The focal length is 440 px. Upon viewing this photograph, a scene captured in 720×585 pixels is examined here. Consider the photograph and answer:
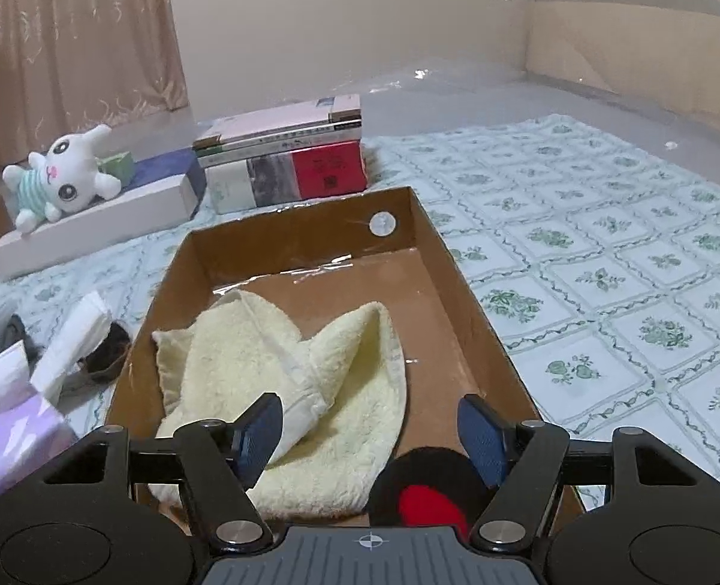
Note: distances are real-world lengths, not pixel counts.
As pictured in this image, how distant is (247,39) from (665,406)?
141.4 cm

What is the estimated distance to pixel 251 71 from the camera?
4.158 feet

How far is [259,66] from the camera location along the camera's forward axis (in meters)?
1.265

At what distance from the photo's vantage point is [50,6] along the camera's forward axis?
142.8cm

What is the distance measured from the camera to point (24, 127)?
5.566 feet

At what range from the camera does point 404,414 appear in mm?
266

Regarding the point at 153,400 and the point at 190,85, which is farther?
the point at 190,85

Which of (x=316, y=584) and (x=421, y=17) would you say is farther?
(x=421, y=17)

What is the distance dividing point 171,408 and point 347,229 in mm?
226

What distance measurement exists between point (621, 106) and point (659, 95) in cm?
11.8

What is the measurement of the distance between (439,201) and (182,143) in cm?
81.5

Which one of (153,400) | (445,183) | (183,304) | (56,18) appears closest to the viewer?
(153,400)

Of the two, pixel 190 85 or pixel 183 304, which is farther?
pixel 190 85

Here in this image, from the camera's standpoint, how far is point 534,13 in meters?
1.307

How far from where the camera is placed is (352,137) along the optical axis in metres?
0.559

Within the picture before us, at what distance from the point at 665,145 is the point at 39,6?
2507 mm

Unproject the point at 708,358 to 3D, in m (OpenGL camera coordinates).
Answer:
(0.268, -0.050, -0.267)

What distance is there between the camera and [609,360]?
284 mm

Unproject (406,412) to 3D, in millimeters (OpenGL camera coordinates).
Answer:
(28, -73, -267)

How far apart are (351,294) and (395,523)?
0.708 ft

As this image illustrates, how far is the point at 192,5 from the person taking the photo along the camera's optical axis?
1109 millimetres

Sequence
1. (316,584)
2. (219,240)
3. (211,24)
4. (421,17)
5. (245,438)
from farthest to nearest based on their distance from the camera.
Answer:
(421,17) > (211,24) > (219,240) > (245,438) > (316,584)

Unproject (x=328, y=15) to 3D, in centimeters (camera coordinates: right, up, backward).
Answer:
(-10.3, 87.8, -122.8)
